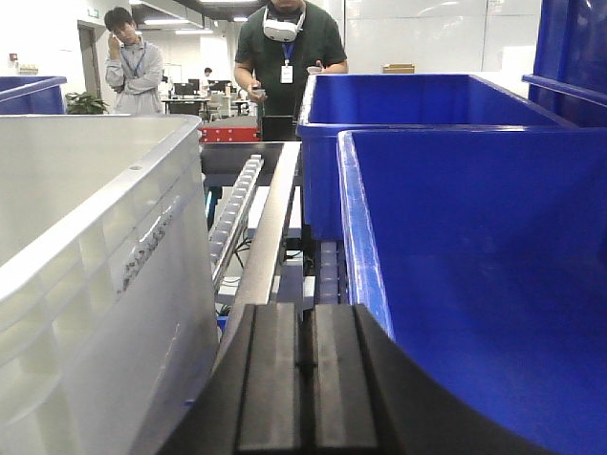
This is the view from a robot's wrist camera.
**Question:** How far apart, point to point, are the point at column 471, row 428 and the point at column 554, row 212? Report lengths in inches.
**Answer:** 23.2 in

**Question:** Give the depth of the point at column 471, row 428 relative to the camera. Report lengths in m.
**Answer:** 0.069 m

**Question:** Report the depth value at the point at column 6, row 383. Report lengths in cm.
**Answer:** 16.9 cm

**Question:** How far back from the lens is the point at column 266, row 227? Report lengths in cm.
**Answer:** 65.1 cm

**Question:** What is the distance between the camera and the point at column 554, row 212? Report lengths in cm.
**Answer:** 58.3 cm

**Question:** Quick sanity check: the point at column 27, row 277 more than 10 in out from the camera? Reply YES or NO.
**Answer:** NO

